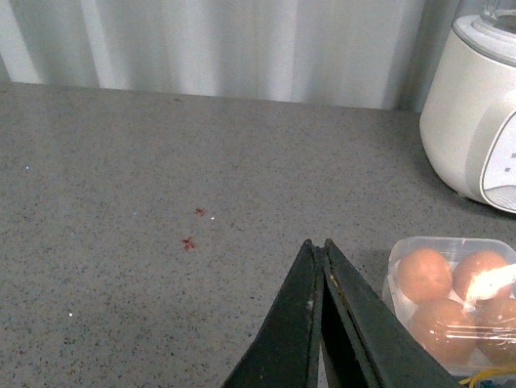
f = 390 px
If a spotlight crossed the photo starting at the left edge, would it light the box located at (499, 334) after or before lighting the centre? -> after
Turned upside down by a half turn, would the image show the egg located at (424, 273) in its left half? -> yes
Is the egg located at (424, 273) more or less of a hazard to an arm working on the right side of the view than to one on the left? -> more
